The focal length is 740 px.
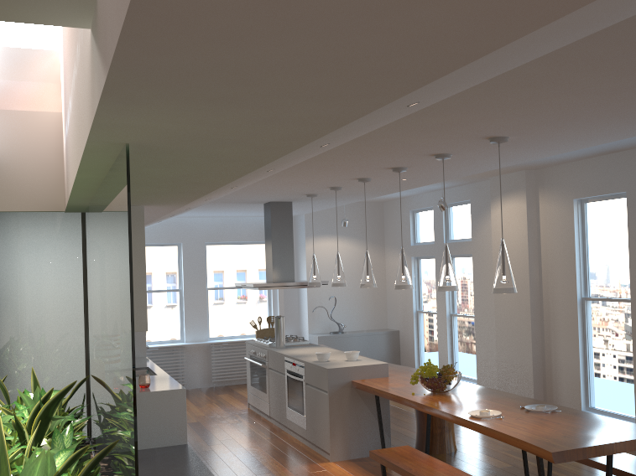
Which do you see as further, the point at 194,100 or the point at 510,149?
the point at 510,149

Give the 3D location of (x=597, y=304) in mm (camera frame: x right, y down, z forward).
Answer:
(2743, 654, 7148)

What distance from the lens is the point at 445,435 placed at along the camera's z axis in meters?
6.69

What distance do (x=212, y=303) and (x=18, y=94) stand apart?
5531 mm

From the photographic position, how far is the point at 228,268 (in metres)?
11.4

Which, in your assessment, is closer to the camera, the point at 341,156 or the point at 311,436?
the point at 341,156

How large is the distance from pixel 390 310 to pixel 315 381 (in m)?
4.68

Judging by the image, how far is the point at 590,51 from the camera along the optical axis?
2.77m

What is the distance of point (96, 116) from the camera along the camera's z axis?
2511 millimetres

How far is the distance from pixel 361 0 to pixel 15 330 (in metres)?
5.49

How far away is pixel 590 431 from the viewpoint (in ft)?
14.3

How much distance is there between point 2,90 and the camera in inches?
247

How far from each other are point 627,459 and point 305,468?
2.74 meters

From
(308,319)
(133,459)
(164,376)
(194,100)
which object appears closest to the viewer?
(194,100)

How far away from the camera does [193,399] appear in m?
10.1

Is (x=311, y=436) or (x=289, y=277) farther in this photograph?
(x=289, y=277)

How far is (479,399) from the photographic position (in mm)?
5512

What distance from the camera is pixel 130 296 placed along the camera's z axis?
3007 mm

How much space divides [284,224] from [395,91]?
21.8ft

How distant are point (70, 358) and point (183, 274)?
4794 mm

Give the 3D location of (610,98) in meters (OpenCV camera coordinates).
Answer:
(1.44, -0.69, 3.60)

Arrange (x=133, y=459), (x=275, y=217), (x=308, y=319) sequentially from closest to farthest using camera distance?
(x=133, y=459), (x=275, y=217), (x=308, y=319)

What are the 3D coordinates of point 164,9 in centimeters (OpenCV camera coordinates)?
(-30, -45, 150)
